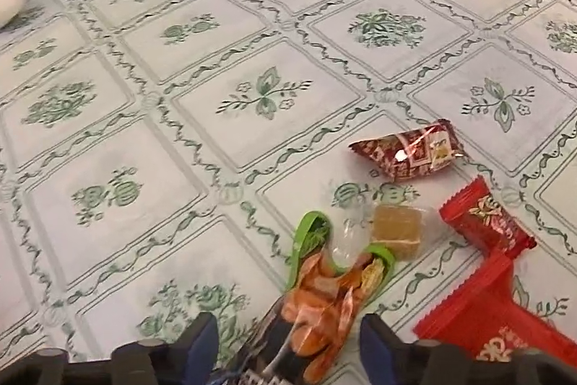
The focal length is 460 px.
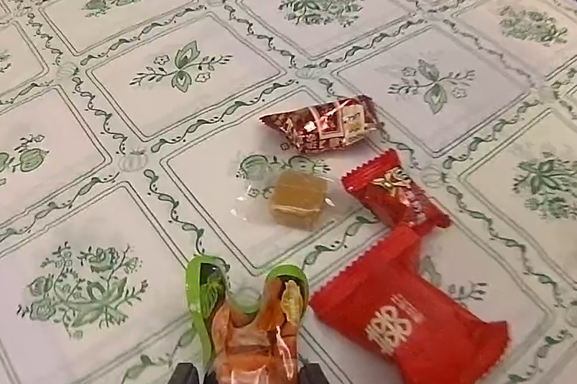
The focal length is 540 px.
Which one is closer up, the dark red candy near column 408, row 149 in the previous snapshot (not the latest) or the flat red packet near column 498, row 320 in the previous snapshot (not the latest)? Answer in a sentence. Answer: The flat red packet is in front.
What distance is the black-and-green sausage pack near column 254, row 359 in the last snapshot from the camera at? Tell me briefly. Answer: Close to 0.144 metres.
